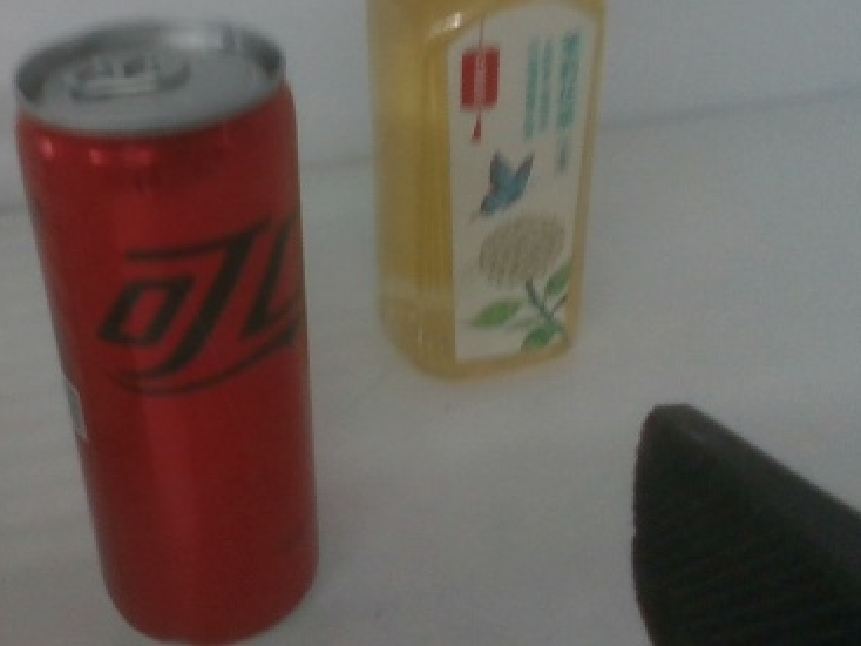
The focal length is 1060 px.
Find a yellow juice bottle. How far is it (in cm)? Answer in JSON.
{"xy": [493, 118], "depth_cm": 30.4}
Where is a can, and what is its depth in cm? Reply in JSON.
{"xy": [172, 402], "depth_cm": 22.2}
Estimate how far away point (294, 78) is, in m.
0.470
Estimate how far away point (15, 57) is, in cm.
44.4
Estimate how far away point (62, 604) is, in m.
0.290
